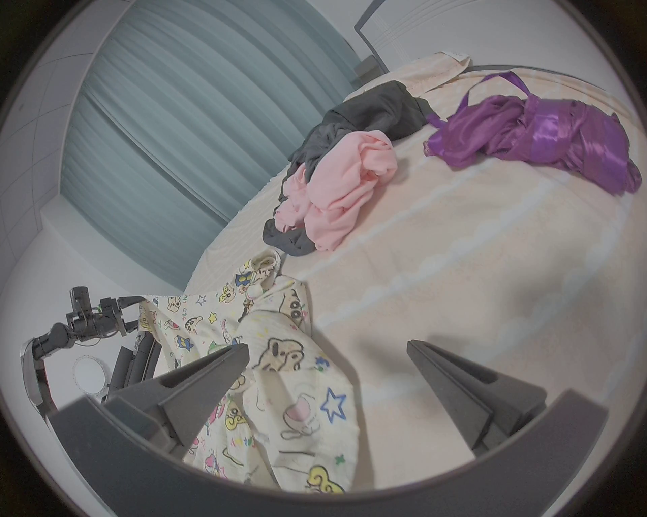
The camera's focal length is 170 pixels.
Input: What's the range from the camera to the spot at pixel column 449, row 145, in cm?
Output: around 15.9 cm
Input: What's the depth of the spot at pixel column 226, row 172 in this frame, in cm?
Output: around 126.4 cm
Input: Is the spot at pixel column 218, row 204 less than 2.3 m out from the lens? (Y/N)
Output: Y
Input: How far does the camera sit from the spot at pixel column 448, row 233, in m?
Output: around 0.137 m
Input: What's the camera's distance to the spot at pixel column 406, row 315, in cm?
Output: around 12.5 cm
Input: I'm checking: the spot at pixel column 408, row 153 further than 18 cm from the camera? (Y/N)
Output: Y
